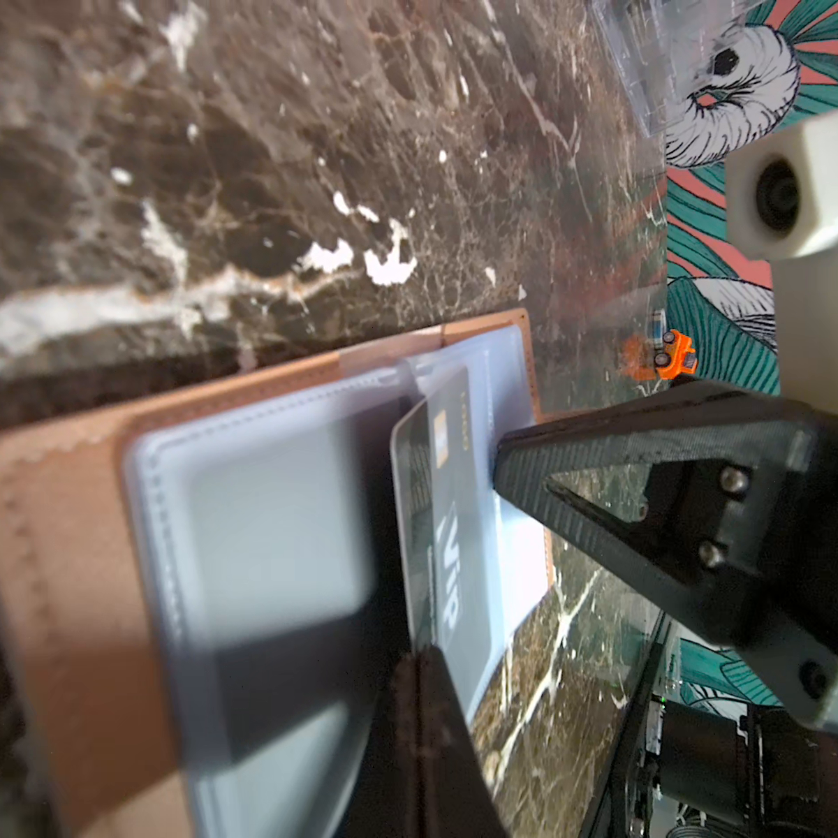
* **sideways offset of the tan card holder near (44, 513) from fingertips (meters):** 0.040 left
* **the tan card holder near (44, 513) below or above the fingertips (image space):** above
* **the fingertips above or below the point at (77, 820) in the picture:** above
